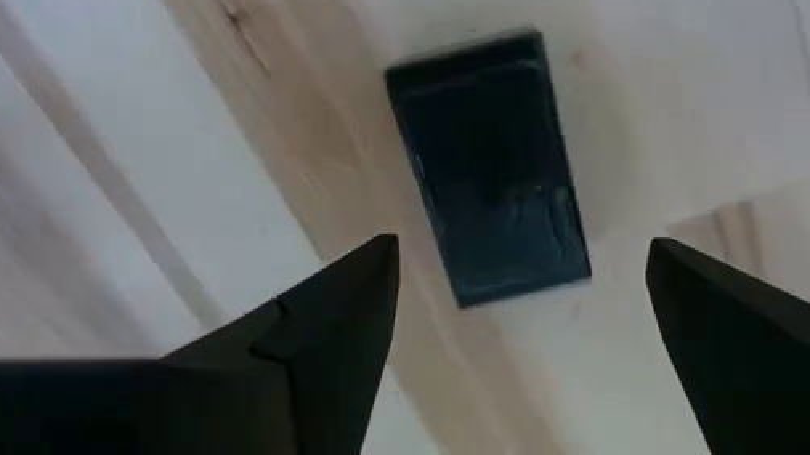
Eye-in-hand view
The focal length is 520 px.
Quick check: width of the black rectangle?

1.3 inches

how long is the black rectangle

2.4 inches

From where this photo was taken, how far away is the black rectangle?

4.5 inches

